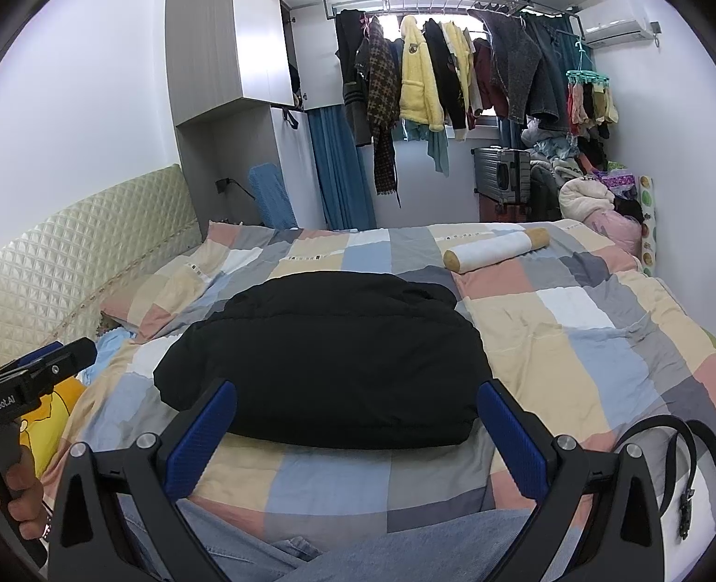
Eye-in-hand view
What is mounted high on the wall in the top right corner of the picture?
A white air conditioner
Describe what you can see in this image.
Your two blue-padded gripper fingers are in front of a bed with a patchwork-patterned cover and a black folded garment or cloth on it, with clothes hanging from a rack and a suitcase and piled laundry in the background.
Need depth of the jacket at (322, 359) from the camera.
Around 36.2cm.
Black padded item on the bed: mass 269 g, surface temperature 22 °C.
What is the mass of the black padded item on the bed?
The black padded item has a mass of 269 g.
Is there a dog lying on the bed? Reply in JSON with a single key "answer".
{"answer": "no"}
